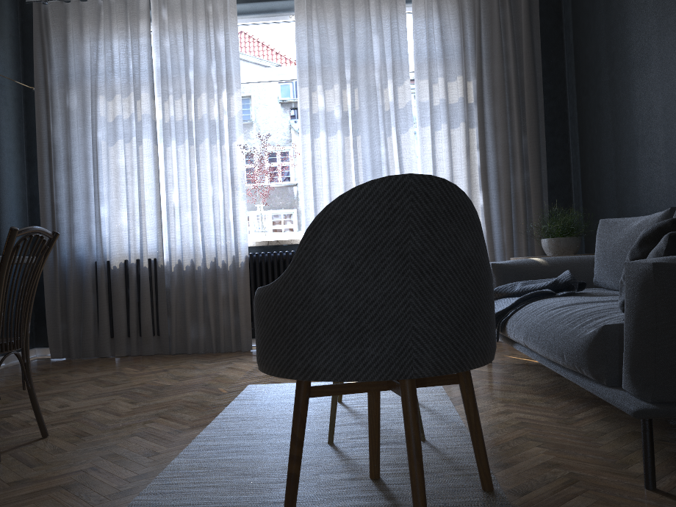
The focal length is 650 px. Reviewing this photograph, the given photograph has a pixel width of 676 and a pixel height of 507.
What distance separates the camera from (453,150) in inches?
191

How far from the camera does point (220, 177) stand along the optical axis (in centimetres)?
496

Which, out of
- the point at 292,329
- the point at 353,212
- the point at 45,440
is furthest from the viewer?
the point at 45,440

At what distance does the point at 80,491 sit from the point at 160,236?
3244mm

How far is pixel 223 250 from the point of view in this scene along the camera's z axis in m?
4.95

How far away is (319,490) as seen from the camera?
5.85 ft

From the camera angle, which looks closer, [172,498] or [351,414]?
[172,498]

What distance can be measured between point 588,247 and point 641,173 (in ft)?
3.48

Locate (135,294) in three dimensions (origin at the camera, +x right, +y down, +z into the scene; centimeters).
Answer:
(-155, 31, 500)

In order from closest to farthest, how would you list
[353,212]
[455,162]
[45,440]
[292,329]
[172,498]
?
[353,212] < [292,329] < [172,498] < [45,440] < [455,162]

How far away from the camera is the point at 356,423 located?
2514 millimetres

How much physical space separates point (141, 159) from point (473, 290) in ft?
13.0

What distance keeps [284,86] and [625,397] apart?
417cm

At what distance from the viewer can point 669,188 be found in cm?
342

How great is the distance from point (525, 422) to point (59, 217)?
4013mm

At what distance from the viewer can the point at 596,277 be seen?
3.44 meters

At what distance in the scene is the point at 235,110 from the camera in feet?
16.2

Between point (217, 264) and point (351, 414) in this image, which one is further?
point (217, 264)

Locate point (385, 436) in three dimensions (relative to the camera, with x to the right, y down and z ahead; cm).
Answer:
(17, 65, 230)

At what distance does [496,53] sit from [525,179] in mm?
964

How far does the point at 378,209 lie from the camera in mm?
1419

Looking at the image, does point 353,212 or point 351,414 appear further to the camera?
point 351,414

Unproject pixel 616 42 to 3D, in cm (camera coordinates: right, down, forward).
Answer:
(171, -130, 402)
